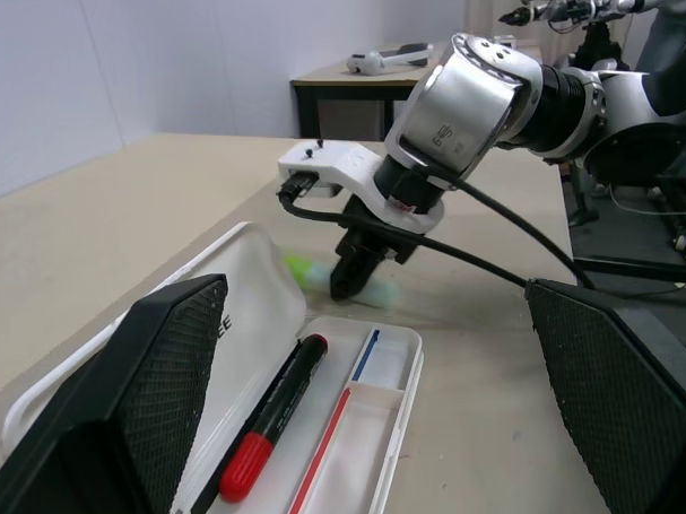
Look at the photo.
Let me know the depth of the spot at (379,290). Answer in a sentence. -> The spot at (379,290) is at a depth of 37.5 centimeters.
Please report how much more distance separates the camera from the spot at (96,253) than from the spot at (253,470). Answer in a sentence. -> The offset in depth of the spot at (96,253) relative to the spot at (253,470) is 24.8 centimeters.
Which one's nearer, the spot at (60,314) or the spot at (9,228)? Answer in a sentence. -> Between the spot at (60,314) and the spot at (9,228), the one closer to the camera is the spot at (60,314).
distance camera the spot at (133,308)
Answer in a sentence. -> The distance between the lens and the spot at (133,308) is 7.5 centimeters.
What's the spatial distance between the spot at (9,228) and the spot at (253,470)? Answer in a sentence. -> Measured point to point, the spot at (9,228) and the spot at (253,470) are 51.0 centimeters apart.
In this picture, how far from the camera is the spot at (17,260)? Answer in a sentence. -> Judging by eye, the spot at (17,260) is 47.4 centimeters from the camera.
